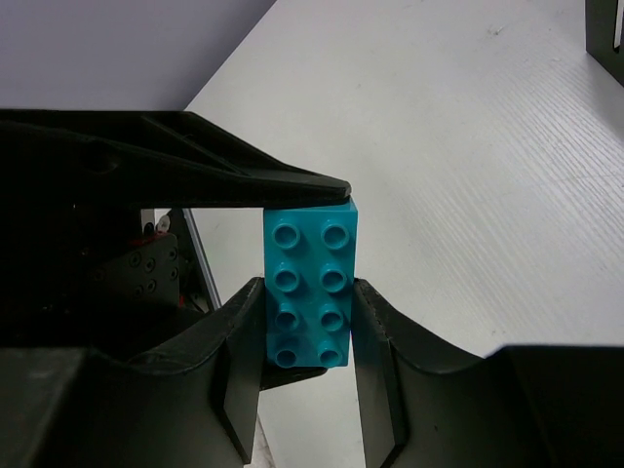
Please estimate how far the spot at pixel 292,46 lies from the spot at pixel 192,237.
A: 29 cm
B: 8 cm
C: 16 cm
A: 29 cm
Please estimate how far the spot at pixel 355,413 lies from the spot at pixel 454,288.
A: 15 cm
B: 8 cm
A: 15 cm
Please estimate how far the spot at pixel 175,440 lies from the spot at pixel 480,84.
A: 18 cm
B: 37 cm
B: 37 cm
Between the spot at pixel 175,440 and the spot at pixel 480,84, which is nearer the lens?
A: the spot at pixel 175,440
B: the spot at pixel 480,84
A: the spot at pixel 175,440
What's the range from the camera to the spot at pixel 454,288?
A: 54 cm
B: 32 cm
B: 32 cm
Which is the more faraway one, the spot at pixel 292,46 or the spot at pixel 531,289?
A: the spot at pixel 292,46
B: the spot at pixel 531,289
A: the spot at pixel 292,46
